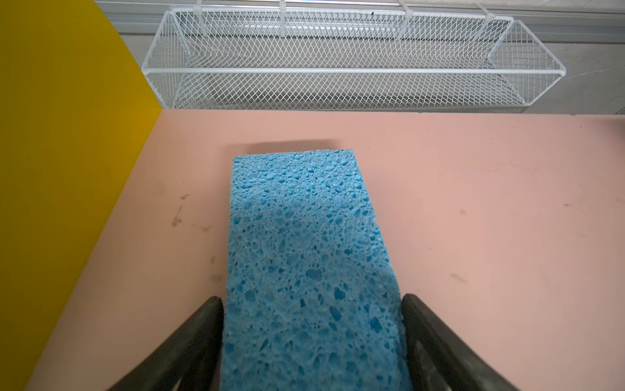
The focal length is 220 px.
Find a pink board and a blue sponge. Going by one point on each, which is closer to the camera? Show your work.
Pink board: at (474, 203), depth ≈ 14.1 cm
Blue sponge: at (301, 220), depth ≈ 10.2 cm
Comparison: 10.2 < 14.1
Closer to the camera: blue sponge
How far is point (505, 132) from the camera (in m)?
0.18
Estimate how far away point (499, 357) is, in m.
0.10
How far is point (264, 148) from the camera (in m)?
0.15
